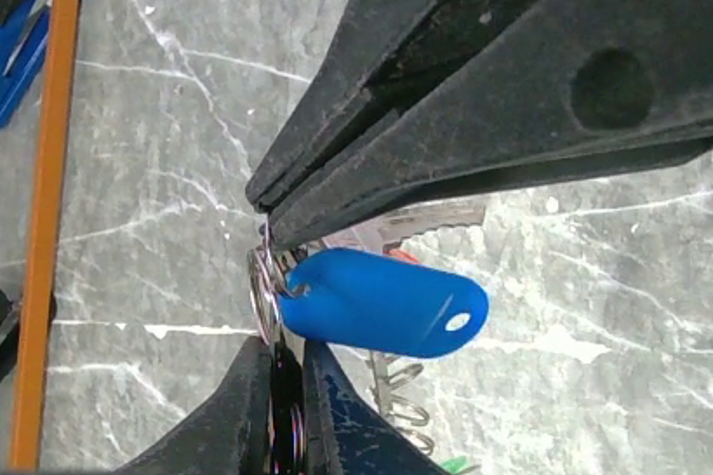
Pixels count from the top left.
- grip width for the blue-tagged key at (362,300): 1.9 cm
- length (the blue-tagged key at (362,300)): 3.9 cm
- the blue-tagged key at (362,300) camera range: 13.4 cm
